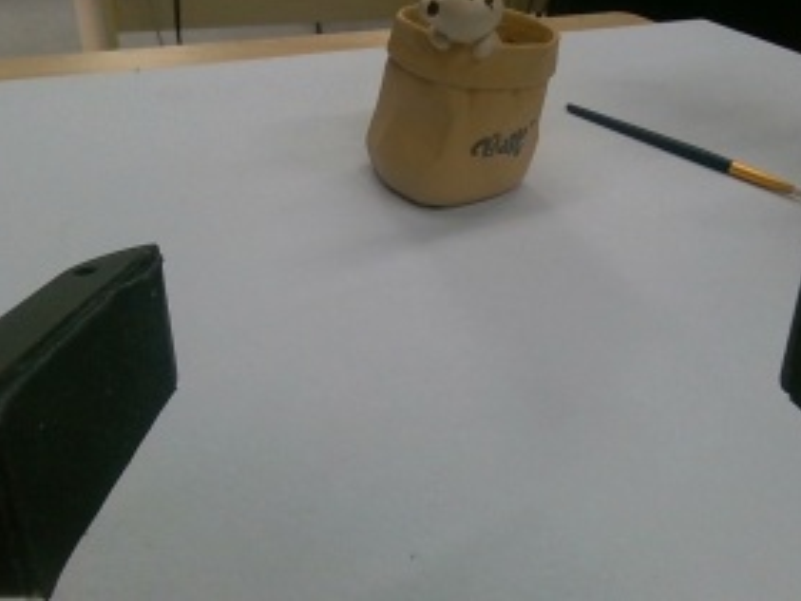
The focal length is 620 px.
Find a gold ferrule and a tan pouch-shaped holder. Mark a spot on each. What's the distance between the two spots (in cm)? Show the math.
Gold ferrule: at (759, 178), depth: about 35.2 cm
Tan pouch-shaped holder: at (463, 118), depth: about 26.6 cm
Gap in the image plane: about 17.8 cm
Depth gap = 35.2 - 26.6 = 8.6 cm
Straight-line distance = sqrt(gap in the image plane^2 + depth gap^2) = sqrt(17.8^2 + 8.6^2) = 19.8 cm
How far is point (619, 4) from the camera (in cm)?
148.1
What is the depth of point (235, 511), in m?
0.161
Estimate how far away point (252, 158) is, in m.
0.313
